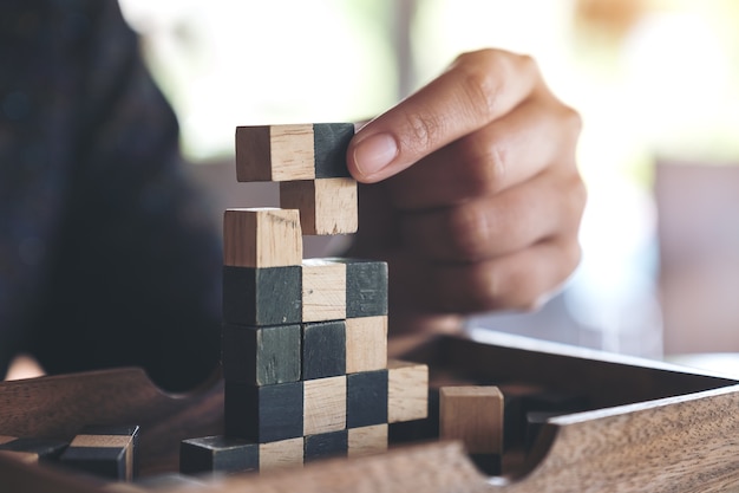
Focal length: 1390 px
How wide is the wooden block at pixel (261, 238), for grasping purposes? Report lengths in cm. Say it as you would aloud.
Answer: Two centimetres.
Would a 4 centimetres slot accommodate the dark stained block at pixel (104, 452) widthwise?
Answer: Yes.
For this image, determine the depth of the wooden block at pixel (261, 238). Report lengths in cm. Say it as you would aloud.
Answer: Forty-seven centimetres.
